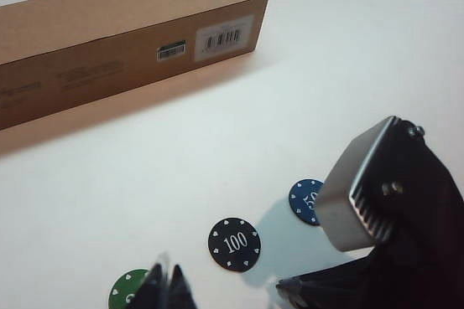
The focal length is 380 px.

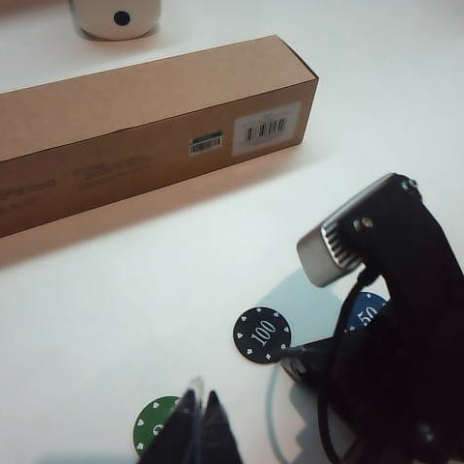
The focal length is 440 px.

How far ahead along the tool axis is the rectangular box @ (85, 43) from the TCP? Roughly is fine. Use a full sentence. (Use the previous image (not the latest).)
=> In the gripper's forward direction, the gap from the tips to the rectangular box @ (85, 43) measures 22 cm.
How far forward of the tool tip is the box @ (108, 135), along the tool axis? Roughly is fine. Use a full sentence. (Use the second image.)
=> The fingertips would draw level with the box @ (108, 135) after a forward move of 22 cm.
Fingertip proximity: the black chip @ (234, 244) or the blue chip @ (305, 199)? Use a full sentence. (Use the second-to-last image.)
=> Comparing distances from the fingertips to the black chip @ (234, 244) and to the blue chip @ (305, 199), the shorter one belongs to the black chip.
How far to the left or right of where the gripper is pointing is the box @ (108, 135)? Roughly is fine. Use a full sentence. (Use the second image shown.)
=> The side offset from the fingertips to the box @ (108, 135) works out to 8 cm to the left.
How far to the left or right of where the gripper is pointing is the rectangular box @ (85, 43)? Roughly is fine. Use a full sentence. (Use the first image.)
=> The side offset from the fingertips to the rectangular box @ (85, 43) works out to 8 cm to the left.
